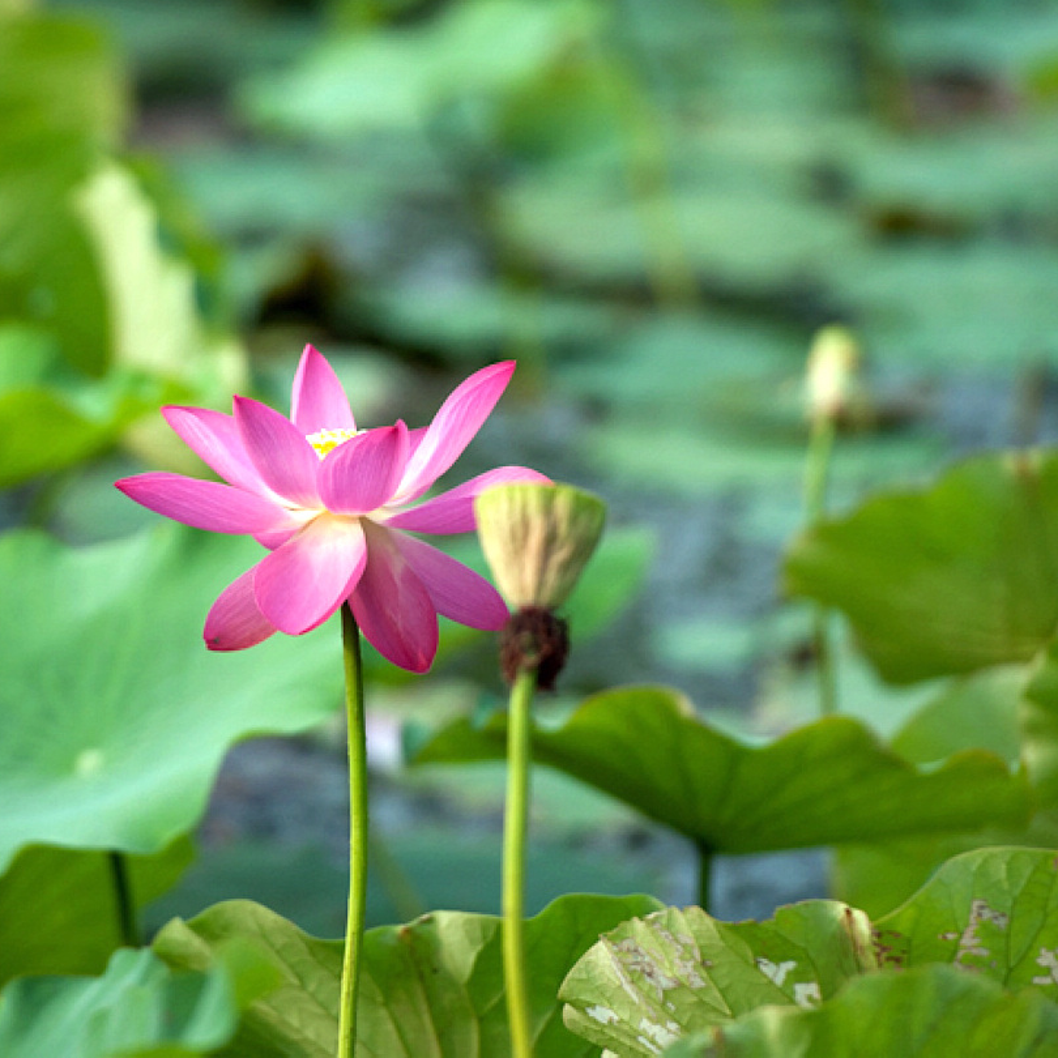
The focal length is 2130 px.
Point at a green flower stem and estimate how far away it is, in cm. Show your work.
Pixel: (811, 517)
Endpoints: (817, 418), (827, 713)
Apparent span = √((827 − 817)² + (713 − 418)²) = 295 px
Real span ≈ 24.4 cm
Depth = focal length × real span ÷ apparent span = 2130 × 24.4 ÷ 295 = 176.2 cm
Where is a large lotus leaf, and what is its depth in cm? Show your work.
Pixel: (745, 776)
Endpoints: (436, 734), (1027, 807)
Apparent span = √((1027 − 436)² + (807 − 734)²) = 595 px
Real span ≈ 36.0 cm
Depth = focal length × real span ÷ apparent span = 2130 × 36.0 ÷ 595 = 128.9 cm
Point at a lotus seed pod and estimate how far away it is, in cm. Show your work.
Pixel: (537, 538)
Endpoints: (524, 606), (549, 483)
Apparent span = √((549 − 524)² + (606 − 483)²) = 126 px
Real span ≈ 5.4 cm
Depth = focal length × real span ÷ apparent span = 2130 × 5.4 ÷ 126 = 91.3 cm
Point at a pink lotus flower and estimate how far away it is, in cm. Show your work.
Pixel: (336, 515)
Endpoints: (120, 480), (547, 480)
Apparent span = 547 − 120 = 427 px
Real span ≈ 20.4 cm
Depth = focal length × real span ÷ apparent span = 2130 × 20.4 ÷ 427 = 101.8 cm
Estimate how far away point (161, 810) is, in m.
1.237
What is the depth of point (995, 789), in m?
1.270
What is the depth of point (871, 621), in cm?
163.7
